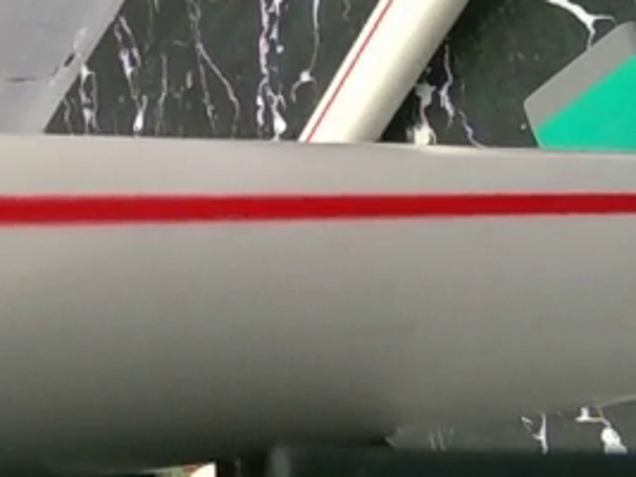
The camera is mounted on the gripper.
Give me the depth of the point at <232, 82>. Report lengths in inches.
about 19.2 in
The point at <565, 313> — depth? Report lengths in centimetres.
about 10.0 cm
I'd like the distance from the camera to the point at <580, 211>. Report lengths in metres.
about 0.103 m
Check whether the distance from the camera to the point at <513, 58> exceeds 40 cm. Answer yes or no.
no
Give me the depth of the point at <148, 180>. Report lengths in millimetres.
about 84 mm
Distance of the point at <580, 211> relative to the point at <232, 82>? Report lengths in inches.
about 15.7 in
